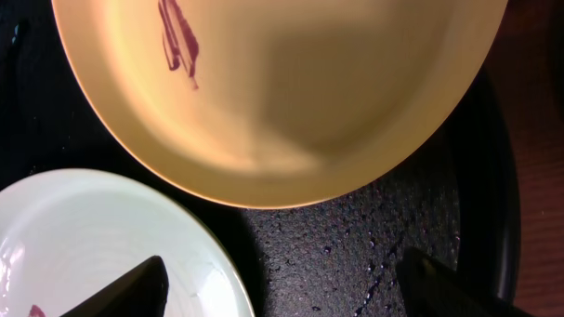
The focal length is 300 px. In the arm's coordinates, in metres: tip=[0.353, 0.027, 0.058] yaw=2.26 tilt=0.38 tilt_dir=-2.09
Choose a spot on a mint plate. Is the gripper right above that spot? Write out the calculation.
Mint plate: pixel (83, 251)
Going straight down, the gripper lands at: (292, 224)
Gap right in the picture ≈ -0.122 m
Gap up in the picture ≈ -0.022 m
Picture right, in the arm's axes = (cos(yaw), sin(yaw)) = (cos(2.26), sin(2.26)) = (-0.636, 0.772)
Picture up, in the arm's axes = (-sin(yaw), cos(yaw)) = (-0.772, -0.636)
Move = gap right × picture right + gap up × picture up = -0.122 × (-0.636, 0.772) + (-0.022) × (-0.772, -0.636) = (0.095, -0.080) m
Goal = tip + move = (0.353, 0.027) + (0.095, -0.080) = (0.448, -0.053) m
Distance to move = √(0.095² + (-0.080)²) = 0.124 m
Lined up (within 0.02 m)? 0.124 ≥ 0.02, so no
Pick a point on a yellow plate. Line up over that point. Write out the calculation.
Yellow plate: pixel (278, 84)
Going straight down, the gripper lands at: (292, 224)
Gap right in the picture ≈ -0.006 m
Gap up in the picture ≈ 0.070 m
Picture right, in the arm's axes = (cos(yaw), sin(yaw)) = (cos(2.26), sin(2.26)) = (-0.636, 0.772)
Picture up, in the arm's axes = (-sin(yaw), cos(yaw)) = (-0.772, -0.636)
Move = gap right × picture right + gap up × picture up = -0.006 × (-0.636, 0.772) + 0.070 × (-0.772, -0.636) = (-0.050, -0.049) m
Goal = tip + move = (0.353, 0.027) + (-0.050, -0.049) = (0.303, -0.022) m
Distance to move = √((-0.050)² + (-0.049)²) = 0.070 m
Lined up already (within 0.02 m)? 0.070 ≥ 0.02, so no
